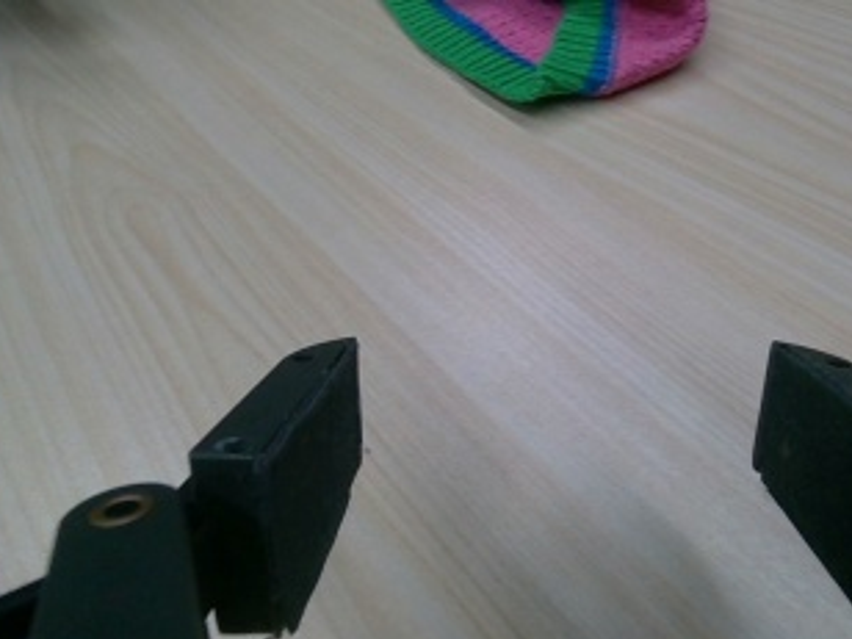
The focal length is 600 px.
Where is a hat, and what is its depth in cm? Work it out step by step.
Position in the image: (565, 42)
Edge pixels: (424, 52), (692, 52)
Span in the image = 692 - 424 = 268 px
Physical span: about 10.3 cm
Depth = focal length * physical span / span in the image = 600 * 10.3 / 268 = 23.1 cm
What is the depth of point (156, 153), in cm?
22.1
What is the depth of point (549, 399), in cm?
14.6
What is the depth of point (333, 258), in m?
0.180
